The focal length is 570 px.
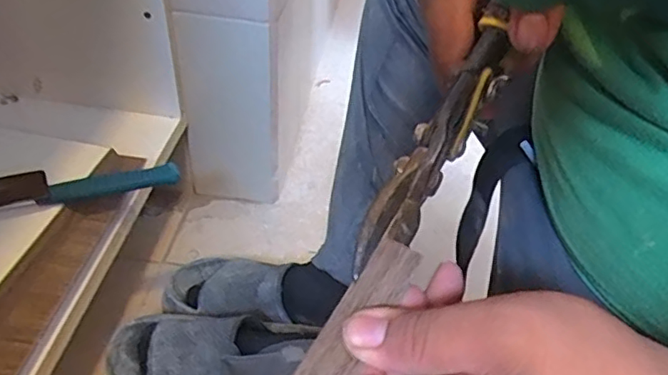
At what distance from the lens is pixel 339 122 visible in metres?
0.99

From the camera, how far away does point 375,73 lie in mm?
595

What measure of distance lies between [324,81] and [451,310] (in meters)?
0.92

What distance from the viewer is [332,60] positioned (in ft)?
3.63

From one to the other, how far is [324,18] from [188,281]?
2.150ft

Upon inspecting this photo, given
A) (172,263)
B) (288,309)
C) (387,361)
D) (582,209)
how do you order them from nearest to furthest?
(387,361) < (582,209) < (288,309) < (172,263)

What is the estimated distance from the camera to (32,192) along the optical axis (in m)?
0.54

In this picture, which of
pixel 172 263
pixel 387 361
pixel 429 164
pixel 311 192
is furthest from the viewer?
pixel 311 192

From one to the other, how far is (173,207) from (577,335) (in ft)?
2.32

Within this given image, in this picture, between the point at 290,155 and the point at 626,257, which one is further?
the point at 290,155

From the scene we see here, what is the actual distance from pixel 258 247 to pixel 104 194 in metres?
0.26

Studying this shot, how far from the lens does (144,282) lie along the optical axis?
2.361 ft

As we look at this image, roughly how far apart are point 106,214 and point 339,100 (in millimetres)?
556

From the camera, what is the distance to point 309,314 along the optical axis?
1.963 feet

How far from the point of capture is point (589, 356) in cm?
17.2

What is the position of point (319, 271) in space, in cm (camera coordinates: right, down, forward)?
(-1.5, 9.2, 61.7)

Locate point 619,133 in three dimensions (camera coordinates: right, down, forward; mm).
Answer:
(127, -24, 249)

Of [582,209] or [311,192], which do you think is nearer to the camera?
[582,209]

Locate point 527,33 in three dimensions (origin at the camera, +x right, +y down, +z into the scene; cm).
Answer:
(8.8, -7.0, 26.0)

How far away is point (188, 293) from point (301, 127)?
1.301 ft

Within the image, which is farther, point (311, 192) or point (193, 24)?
point (311, 192)

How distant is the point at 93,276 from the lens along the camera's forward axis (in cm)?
54.7

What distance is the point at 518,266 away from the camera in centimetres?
30.6
